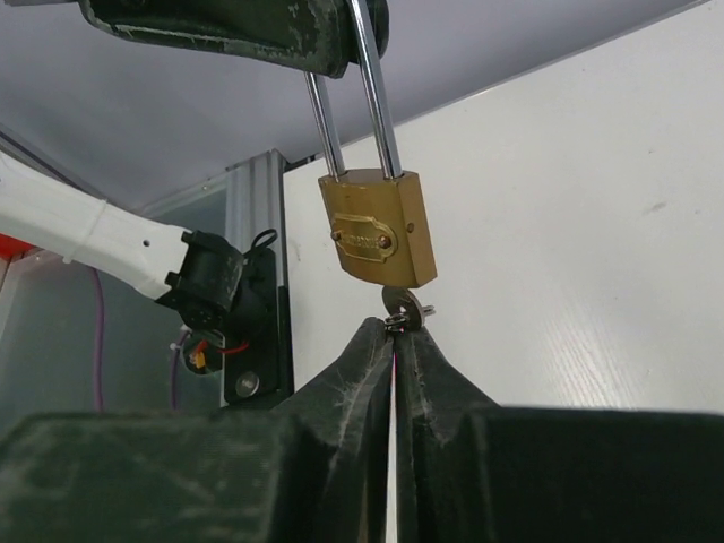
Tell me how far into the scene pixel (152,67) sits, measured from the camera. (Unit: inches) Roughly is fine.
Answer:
25 in
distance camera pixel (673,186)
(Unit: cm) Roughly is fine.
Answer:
48 cm
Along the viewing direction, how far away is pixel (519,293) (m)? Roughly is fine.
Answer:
0.49 m
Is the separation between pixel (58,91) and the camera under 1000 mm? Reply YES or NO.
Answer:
YES
